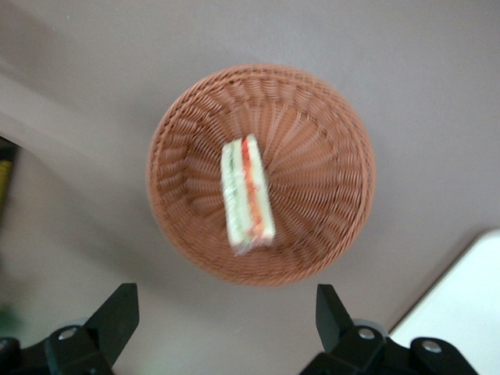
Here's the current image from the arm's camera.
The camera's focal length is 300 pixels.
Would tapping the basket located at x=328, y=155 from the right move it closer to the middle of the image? Yes
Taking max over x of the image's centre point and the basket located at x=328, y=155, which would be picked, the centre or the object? The object
